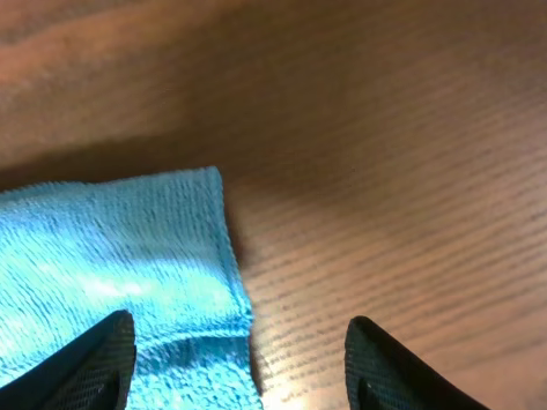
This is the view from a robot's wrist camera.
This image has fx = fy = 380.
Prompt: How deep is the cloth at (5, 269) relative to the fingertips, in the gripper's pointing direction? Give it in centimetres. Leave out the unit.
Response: 2.8

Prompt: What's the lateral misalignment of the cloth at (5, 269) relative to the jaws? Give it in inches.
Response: 3.0 left

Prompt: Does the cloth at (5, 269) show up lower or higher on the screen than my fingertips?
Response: higher

